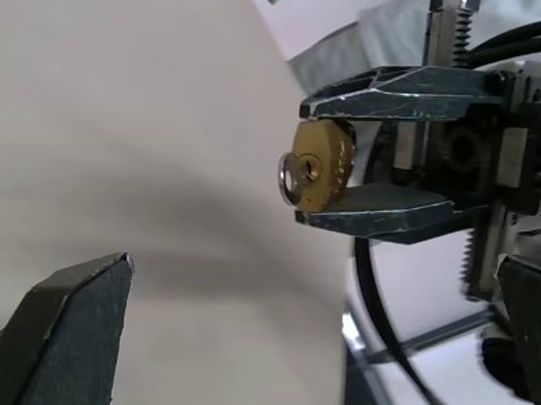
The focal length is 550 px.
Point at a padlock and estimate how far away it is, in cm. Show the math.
Position in the image: (320, 161)
Endpoints: (301, 212), (331, 120)
Apparent size = sqrt((331 - 301)^2 + (212 - 120)^2) = 97 px
Real size ≈ 2.5 cm
Depth = focal length * real size / apparent size = 550 * 2.5 / 97 = 14.2 cm
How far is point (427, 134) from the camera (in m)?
0.17
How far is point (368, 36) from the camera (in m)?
0.89
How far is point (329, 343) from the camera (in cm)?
32.9
